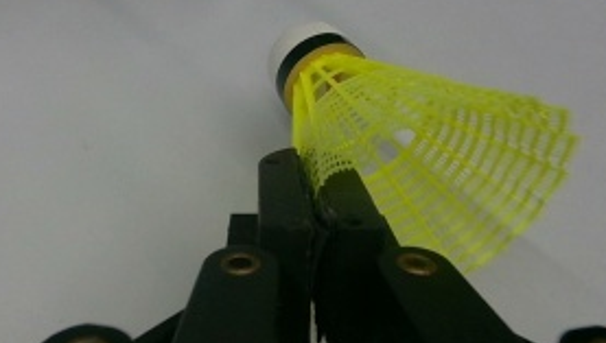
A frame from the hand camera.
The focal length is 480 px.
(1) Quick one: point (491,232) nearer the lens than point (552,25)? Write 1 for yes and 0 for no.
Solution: 1
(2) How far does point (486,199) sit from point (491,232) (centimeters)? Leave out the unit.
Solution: 1.3
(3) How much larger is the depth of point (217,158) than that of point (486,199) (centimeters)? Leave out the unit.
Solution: 2.3
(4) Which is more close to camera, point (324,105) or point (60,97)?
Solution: point (324,105)
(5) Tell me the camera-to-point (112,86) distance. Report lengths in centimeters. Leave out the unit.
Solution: 15.6
